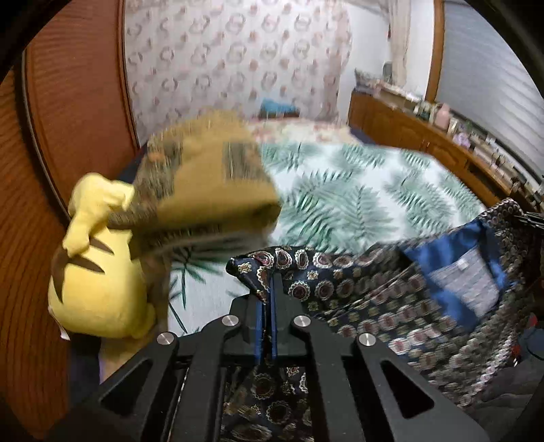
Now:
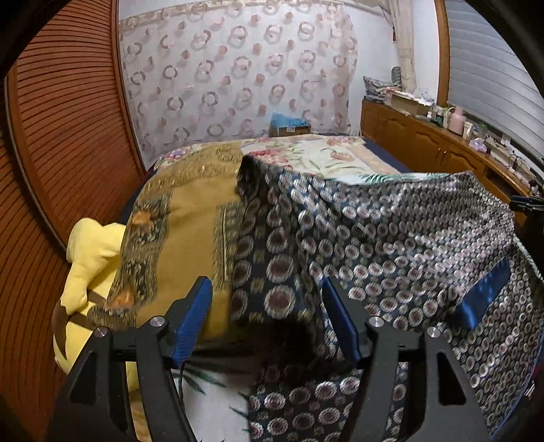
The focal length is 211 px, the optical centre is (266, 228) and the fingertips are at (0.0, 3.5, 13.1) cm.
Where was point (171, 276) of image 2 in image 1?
[187, 182]
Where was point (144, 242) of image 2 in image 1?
[161, 170]
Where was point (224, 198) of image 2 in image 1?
[229, 139]
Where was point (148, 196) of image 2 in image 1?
[161, 142]
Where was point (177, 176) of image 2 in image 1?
[187, 128]
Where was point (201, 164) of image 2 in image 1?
[208, 120]
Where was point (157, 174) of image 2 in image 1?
[167, 130]
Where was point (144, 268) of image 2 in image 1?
[162, 183]
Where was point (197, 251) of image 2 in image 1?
[208, 167]
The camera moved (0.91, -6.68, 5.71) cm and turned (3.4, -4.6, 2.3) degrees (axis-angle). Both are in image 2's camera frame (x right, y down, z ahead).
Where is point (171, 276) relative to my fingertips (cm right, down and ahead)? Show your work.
Match in image 1: (187, 182)
Lens distortion: too large to triangulate
Estimated depth ~ 14.5 cm
Right of the camera ~ -7.2 cm
Down from the camera ~ 3.6 cm
From the fingertips = (right, down, depth) - fingertips = (-7.2, 3.6, 14.5) - (0.0, 3.5, 13.1) = (-7.2, 0.1, 1.4) cm
If I closed now, would that point be between the fingertips? no
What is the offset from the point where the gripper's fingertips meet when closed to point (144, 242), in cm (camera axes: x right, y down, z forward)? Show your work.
Match in image 1: (161, 170)
Lens distortion: too large to triangulate
Estimated depth ~ 18.7 cm
Right of the camera ~ -12.3 cm
Down from the camera ~ 1.5 cm
From the fingertips = (right, down, depth) - fingertips = (-12.3, 1.5, 18.7) - (0.0, 3.5, 13.1) = (-12.3, -2.0, 5.6) cm
If I closed now, would that point be between the fingertips? no
